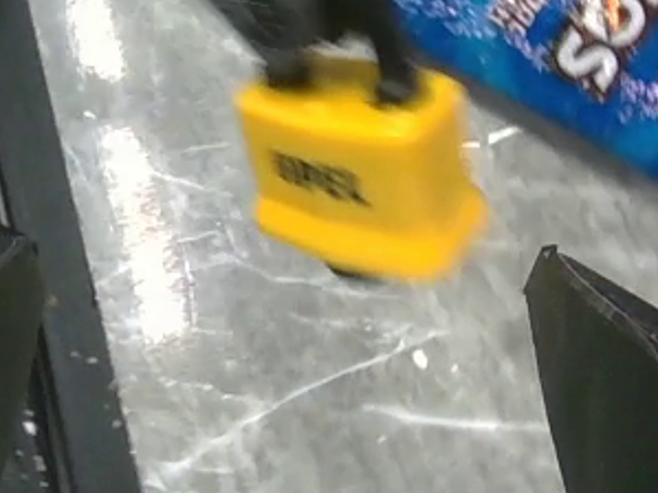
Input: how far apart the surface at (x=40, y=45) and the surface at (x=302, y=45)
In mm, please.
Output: My estimate is 308 millimetres.
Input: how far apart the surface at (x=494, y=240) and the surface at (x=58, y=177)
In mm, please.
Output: My estimate is 208 millimetres.
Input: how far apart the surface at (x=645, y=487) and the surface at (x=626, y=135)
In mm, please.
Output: My estimate is 288 millimetres.
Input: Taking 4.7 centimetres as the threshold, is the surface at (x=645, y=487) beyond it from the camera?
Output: yes
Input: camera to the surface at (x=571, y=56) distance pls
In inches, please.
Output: Roughly 14.5 inches from the viewpoint.
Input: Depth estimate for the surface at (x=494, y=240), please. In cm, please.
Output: The depth is 39.2 centimetres.
